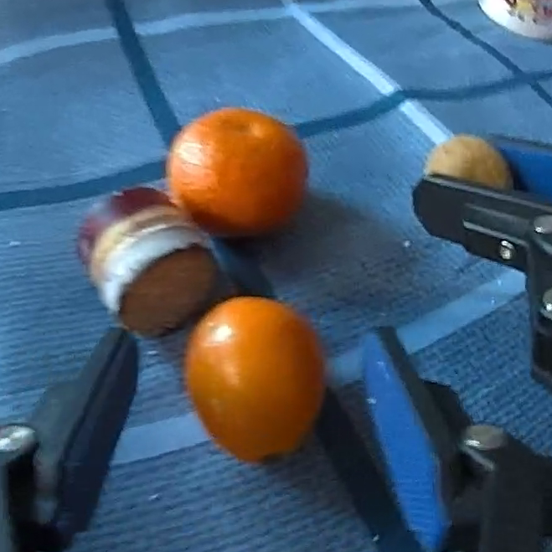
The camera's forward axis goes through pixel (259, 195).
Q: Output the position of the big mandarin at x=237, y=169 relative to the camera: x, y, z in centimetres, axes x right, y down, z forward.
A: [-0.3, -1.2, 15.5]
